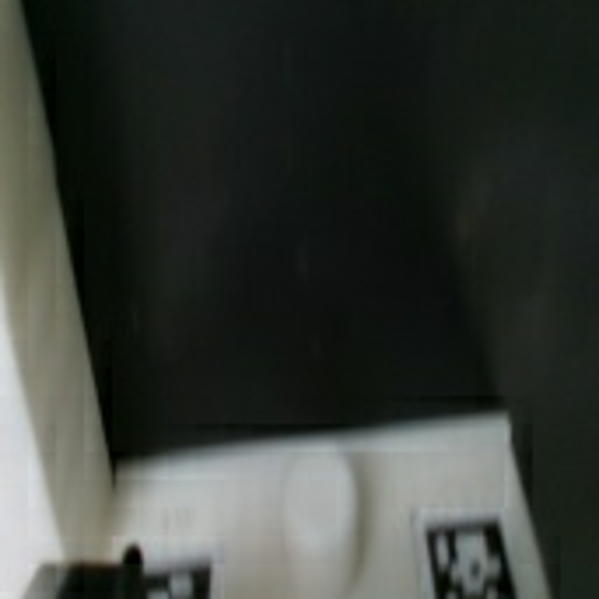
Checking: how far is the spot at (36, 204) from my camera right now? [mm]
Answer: 123 mm
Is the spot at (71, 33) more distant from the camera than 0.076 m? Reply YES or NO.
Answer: YES
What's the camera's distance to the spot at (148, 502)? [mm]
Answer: 152 mm
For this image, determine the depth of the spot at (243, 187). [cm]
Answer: 13.5 cm
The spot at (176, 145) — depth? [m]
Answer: 0.131 m
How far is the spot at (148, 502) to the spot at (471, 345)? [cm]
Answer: 9.1 cm
